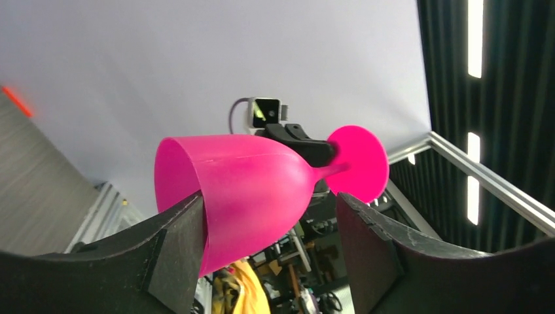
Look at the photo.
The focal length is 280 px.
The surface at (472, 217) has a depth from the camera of 313 centimetres.
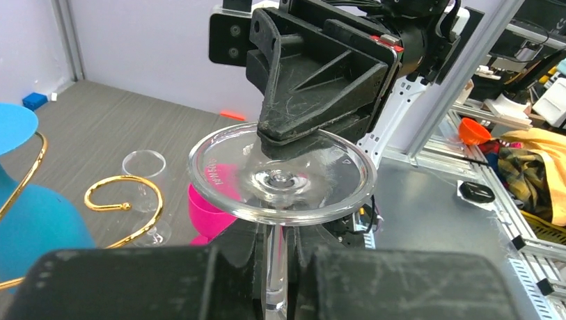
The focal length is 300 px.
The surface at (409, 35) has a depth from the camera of 24 centimetres.
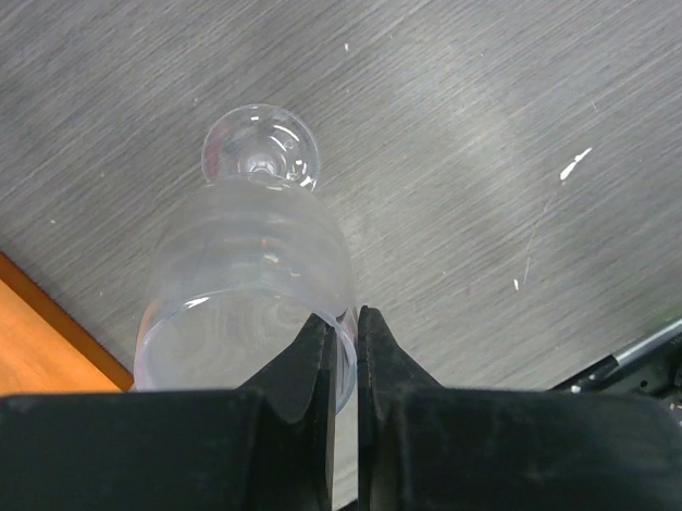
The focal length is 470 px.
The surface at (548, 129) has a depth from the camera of 30 centimetres.
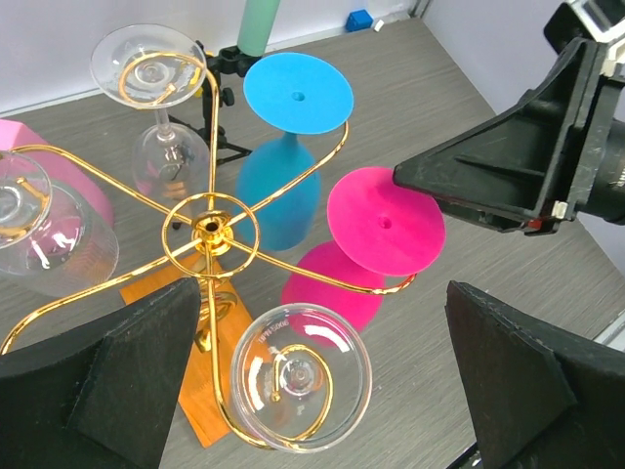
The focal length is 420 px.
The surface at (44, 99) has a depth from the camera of 63 centimetres.
